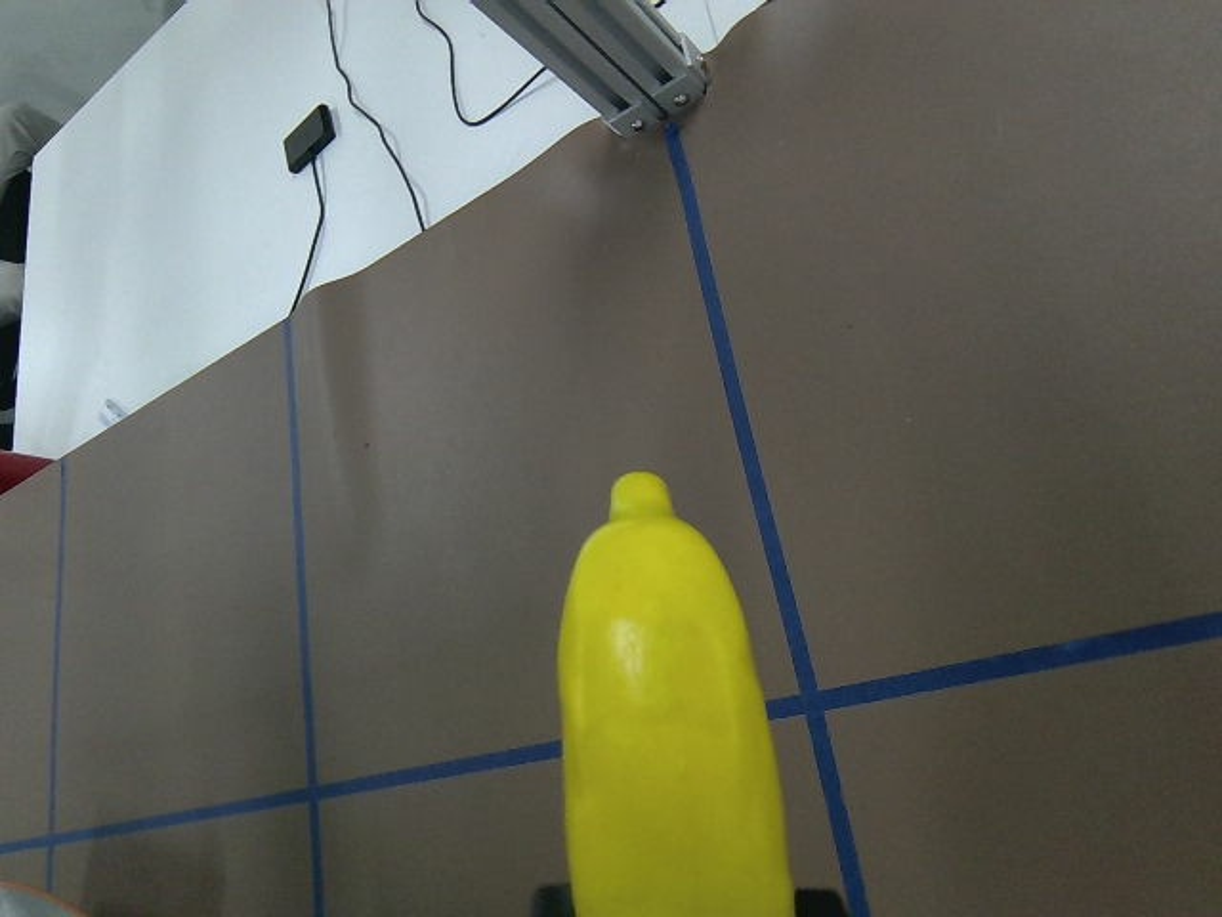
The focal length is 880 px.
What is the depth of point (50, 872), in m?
0.844
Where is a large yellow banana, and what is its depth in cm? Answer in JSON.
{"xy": [673, 788], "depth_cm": 13.3}
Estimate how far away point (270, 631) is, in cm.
71.5
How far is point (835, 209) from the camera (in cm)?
49.3
